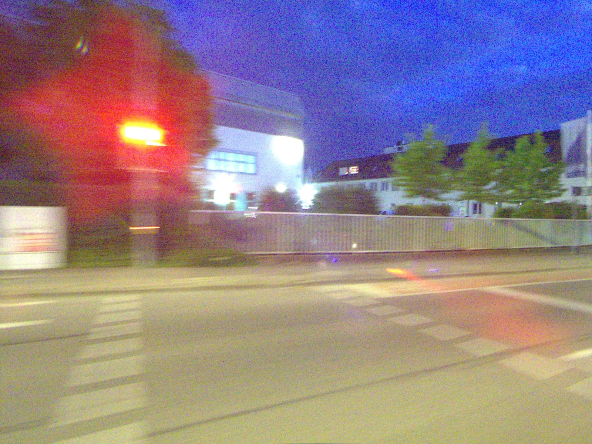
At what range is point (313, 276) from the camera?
8.96m

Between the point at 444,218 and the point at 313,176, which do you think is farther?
the point at 313,176

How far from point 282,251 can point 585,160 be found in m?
17.8

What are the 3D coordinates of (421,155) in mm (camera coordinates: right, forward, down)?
(5128, 14614, -2606)

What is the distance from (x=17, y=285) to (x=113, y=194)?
329cm

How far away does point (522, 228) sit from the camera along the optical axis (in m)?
14.9

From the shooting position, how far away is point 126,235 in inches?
395

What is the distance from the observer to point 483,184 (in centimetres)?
1677

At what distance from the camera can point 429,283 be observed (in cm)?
876

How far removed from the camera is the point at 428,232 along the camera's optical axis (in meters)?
13.2

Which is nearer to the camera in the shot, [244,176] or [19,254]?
[19,254]

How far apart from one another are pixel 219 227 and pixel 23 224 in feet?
14.9

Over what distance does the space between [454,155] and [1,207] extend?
51.9 metres

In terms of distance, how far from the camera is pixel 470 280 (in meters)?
9.23

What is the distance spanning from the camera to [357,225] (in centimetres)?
1244

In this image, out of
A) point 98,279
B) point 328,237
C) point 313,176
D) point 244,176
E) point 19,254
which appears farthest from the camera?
point 313,176

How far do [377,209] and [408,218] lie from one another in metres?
1.44

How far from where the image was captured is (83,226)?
31.9 ft

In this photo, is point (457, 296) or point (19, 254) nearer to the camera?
point (457, 296)

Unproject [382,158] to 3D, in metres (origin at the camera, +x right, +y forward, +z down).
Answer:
(14.98, 62.47, -10.58)

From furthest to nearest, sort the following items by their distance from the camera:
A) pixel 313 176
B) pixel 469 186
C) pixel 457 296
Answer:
pixel 313 176 → pixel 469 186 → pixel 457 296

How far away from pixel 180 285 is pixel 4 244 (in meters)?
4.58

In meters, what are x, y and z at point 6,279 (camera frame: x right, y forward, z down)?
(-6.03, 8.03, 1.17)
